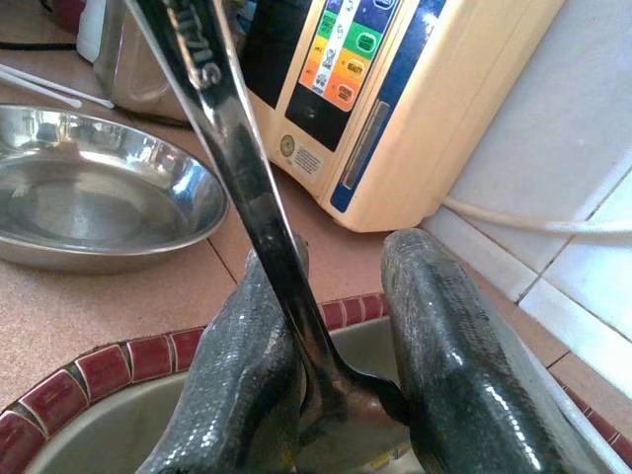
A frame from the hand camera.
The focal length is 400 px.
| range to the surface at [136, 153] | 278 mm |
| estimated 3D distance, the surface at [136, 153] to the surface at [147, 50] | 125 mm |
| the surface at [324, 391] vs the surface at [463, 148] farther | the surface at [463, 148] |
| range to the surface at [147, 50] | 344 mm |
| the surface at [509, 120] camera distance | 379 mm |
